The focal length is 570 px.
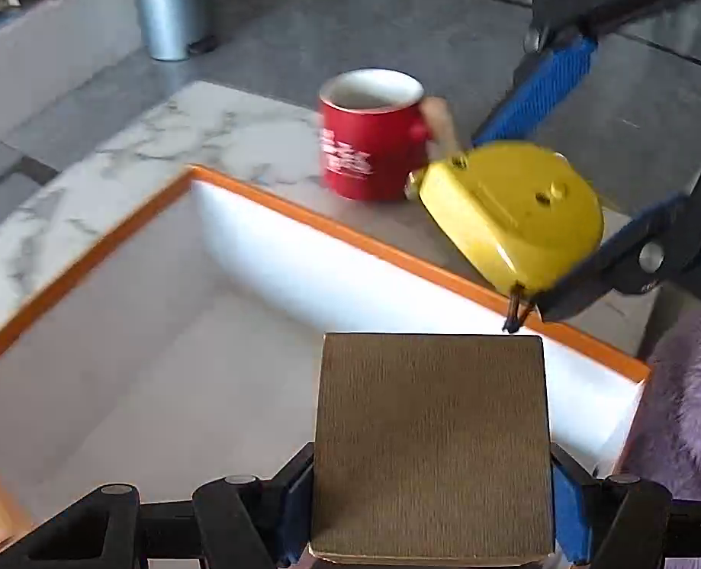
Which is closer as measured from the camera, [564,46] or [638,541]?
[638,541]

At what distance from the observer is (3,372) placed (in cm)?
24.9

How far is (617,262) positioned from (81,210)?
0.482 meters

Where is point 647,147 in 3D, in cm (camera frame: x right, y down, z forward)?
(76.2, -37.3, 132.3)

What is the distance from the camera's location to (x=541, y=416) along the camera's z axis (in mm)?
124

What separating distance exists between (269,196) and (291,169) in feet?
0.687

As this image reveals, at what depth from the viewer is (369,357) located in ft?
0.456

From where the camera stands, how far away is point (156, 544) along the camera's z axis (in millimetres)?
86

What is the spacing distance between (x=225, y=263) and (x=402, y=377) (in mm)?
264

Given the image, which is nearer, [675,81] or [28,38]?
[28,38]

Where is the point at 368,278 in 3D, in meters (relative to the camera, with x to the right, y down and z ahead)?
(0.009, -0.003, 0.293)

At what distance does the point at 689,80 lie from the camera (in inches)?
63.56

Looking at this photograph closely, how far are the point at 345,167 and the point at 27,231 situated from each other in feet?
1.002

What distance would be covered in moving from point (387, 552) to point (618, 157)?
1.396 m

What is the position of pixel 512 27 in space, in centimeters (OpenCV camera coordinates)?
(51.0, -86.6, 171.8)

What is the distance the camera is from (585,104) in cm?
145.4

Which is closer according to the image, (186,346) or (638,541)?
(638,541)

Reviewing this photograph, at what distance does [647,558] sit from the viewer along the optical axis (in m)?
0.065

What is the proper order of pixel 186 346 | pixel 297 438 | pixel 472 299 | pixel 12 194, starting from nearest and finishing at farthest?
pixel 472 299, pixel 297 438, pixel 186 346, pixel 12 194

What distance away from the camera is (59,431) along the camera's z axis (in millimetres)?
296

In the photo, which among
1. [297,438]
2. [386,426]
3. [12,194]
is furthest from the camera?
[12,194]

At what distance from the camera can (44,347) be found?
0.269 m

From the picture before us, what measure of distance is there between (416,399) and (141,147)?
50.7 cm
